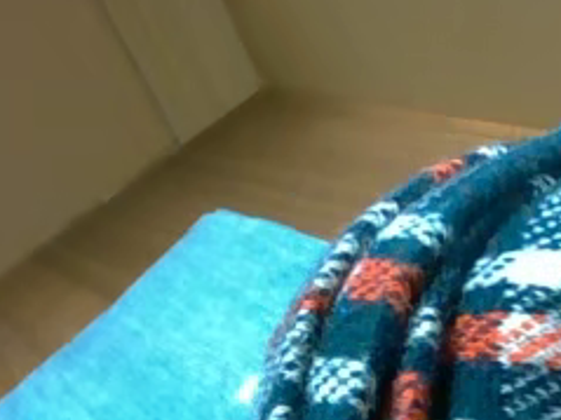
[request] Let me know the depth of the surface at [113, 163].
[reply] Its depth is about 28.4 in.
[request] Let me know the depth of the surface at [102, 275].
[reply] Its depth is about 24.0 in.
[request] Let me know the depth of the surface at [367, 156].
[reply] Its depth is about 23.5 in.
